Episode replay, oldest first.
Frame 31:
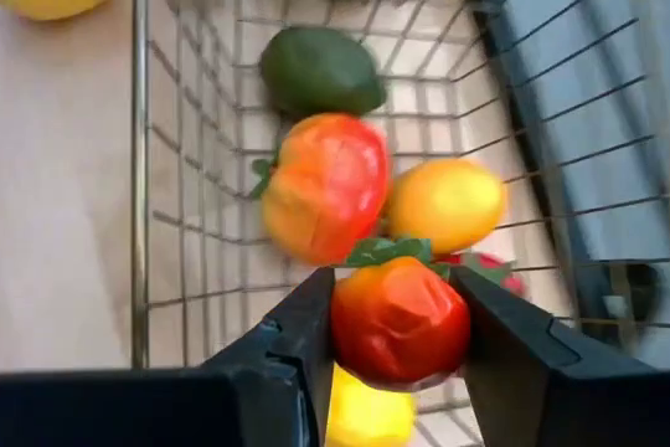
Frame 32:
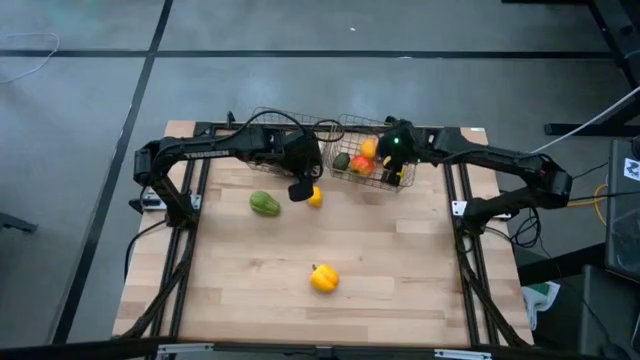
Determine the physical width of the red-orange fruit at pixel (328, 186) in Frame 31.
5.7cm
